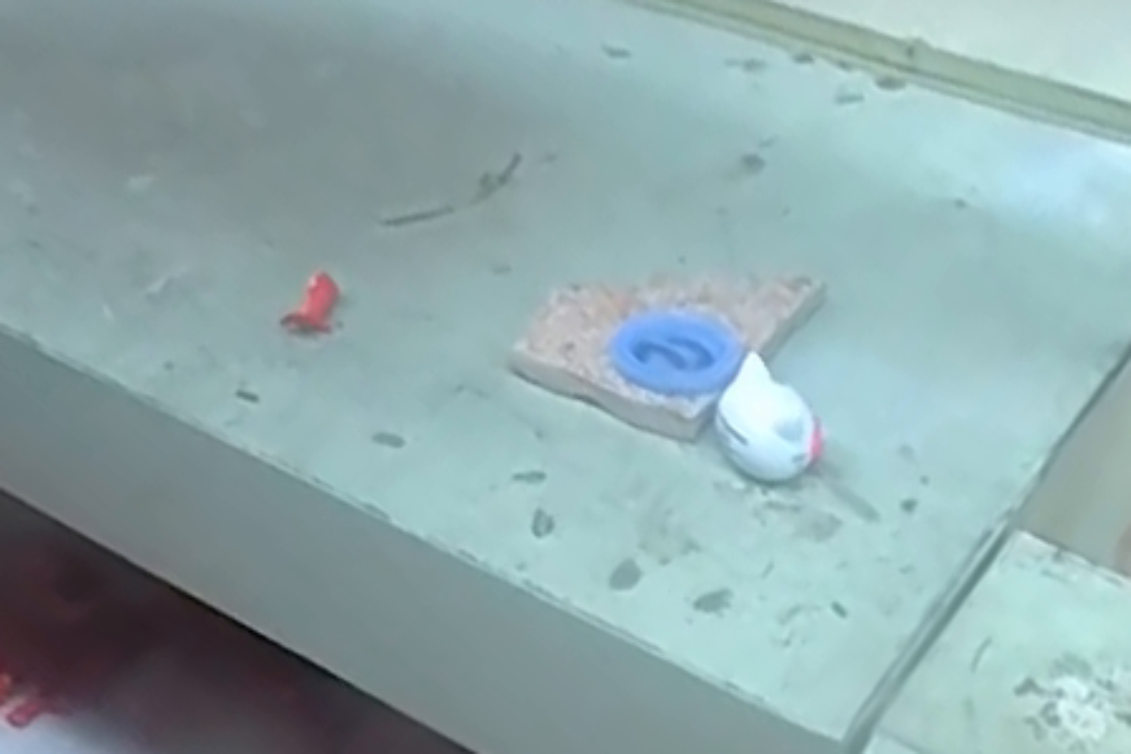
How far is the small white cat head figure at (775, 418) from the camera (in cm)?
33.8
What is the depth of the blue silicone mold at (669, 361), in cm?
36.6
